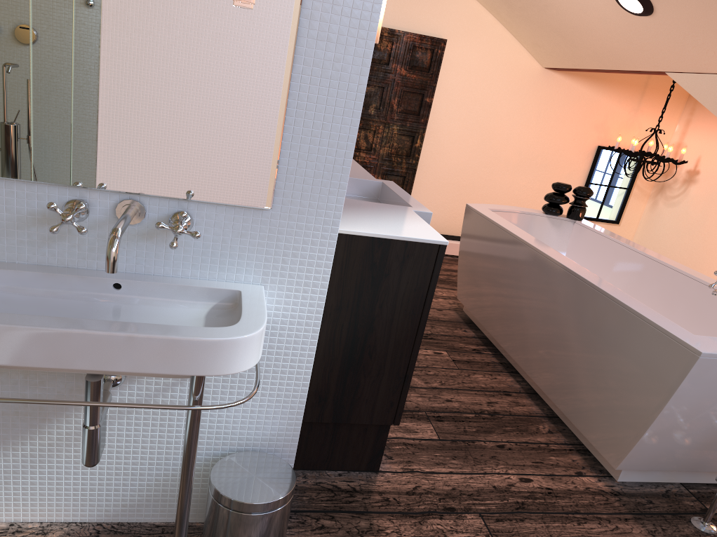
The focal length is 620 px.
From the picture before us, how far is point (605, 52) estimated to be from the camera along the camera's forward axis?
3.90 metres

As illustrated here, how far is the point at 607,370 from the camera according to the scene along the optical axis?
228 cm

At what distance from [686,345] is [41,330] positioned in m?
1.78

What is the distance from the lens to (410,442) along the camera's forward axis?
92.4 inches

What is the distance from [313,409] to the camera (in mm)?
1969

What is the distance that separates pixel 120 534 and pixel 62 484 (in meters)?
0.21

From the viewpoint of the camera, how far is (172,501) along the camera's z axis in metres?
1.72

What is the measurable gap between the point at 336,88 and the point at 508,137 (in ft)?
13.1

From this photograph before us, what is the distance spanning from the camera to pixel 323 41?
134cm

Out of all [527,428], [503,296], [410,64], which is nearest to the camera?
[527,428]

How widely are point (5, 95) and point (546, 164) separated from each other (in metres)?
4.64

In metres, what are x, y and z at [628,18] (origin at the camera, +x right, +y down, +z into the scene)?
(1.43, -1.32, 3.35)

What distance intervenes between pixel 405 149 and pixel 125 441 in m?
3.72

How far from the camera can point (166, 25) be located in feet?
4.13

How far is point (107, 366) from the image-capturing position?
3.77 ft

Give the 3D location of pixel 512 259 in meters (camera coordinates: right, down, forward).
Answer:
(0.77, -0.04, 3.11)

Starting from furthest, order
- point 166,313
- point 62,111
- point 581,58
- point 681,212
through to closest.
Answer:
point 681,212, point 581,58, point 166,313, point 62,111

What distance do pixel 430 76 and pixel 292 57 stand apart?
3.68 m

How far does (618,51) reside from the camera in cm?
377

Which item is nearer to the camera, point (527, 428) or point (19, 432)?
point (19, 432)

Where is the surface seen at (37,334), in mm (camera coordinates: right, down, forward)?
(-570, 117, 1101)

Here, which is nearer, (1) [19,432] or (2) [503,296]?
(1) [19,432]

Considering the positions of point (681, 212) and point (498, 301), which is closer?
point (498, 301)
